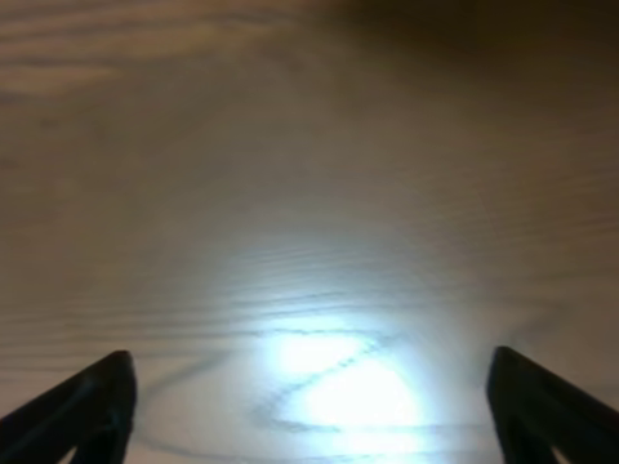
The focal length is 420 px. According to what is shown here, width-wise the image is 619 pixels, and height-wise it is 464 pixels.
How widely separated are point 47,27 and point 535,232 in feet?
0.989

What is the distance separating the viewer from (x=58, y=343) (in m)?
0.280

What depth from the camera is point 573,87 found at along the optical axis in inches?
8.27

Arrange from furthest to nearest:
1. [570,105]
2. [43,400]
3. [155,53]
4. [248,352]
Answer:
[248,352], [155,53], [570,105], [43,400]

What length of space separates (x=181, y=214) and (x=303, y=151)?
0.083m

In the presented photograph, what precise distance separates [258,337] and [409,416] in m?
0.104

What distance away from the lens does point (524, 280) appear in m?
0.230

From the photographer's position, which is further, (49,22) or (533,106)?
(49,22)

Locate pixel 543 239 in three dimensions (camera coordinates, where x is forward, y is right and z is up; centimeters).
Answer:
(22.5, 12.6, -0.4)

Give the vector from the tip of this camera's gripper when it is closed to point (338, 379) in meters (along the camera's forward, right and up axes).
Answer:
(0.161, 0.018, -0.056)

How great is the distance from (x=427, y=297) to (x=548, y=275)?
6.6 centimetres

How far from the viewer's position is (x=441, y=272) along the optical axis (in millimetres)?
236

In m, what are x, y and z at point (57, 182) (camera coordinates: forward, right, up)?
(0.259, -0.157, 0.031)

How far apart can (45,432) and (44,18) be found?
262 millimetres

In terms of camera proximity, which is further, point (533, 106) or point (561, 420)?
point (533, 106)

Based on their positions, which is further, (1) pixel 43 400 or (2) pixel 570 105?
(2) pixel 570 105

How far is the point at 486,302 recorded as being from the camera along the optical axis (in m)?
0.235

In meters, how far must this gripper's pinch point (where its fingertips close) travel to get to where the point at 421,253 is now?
0.156

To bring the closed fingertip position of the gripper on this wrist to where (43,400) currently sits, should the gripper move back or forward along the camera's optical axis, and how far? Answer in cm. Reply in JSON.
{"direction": "back", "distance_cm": 2.6}

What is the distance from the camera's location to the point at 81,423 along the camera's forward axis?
0.243ft

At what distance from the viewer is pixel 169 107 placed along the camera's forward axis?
24.1 centimetres

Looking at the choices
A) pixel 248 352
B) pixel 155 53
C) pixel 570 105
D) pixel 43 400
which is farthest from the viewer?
pixel 248 352

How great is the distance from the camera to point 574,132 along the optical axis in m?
0.214

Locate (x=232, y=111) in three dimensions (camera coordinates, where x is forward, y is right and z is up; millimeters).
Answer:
(236, -43, 68)

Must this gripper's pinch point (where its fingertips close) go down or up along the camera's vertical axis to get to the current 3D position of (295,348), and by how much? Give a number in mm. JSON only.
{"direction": "down", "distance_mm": 37}

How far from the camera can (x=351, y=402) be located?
0.258 metres

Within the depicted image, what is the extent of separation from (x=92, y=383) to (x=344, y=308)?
7.15 inches
